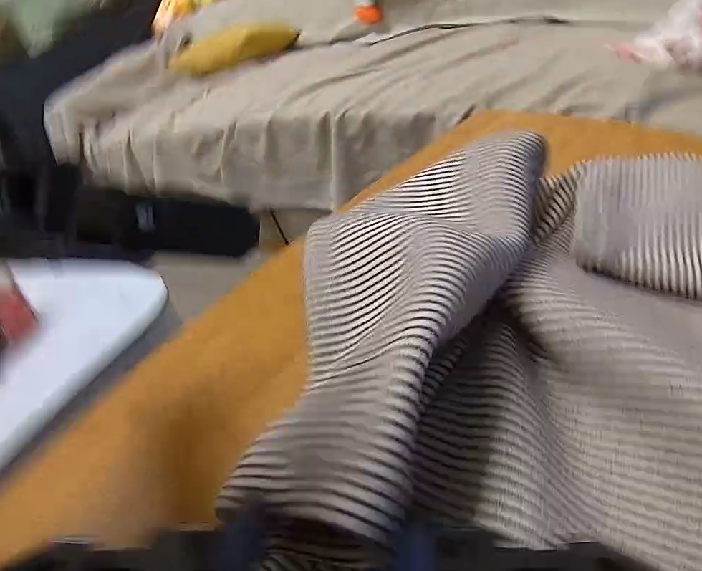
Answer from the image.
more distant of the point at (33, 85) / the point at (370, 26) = point at (33, 85)
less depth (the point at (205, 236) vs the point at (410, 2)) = point at (205, 236)
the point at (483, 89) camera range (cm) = 78
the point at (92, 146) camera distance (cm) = 179
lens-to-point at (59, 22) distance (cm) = 205
